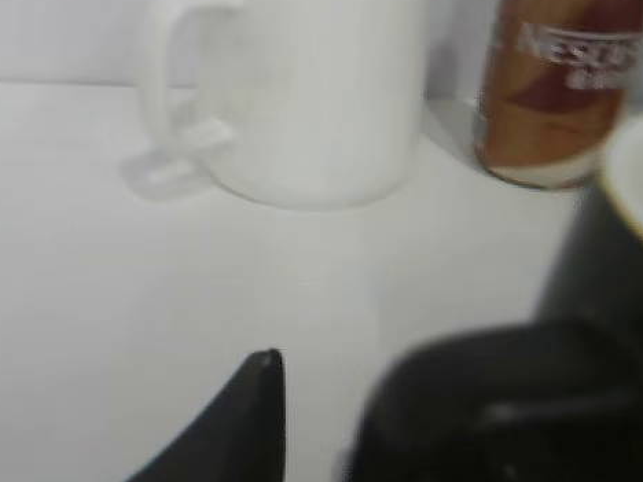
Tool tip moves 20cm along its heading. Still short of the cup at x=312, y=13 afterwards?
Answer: No
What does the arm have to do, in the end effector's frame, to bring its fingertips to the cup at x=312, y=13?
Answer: Shift 1.3cm left, 6.0cm up and 12.5cm forward.
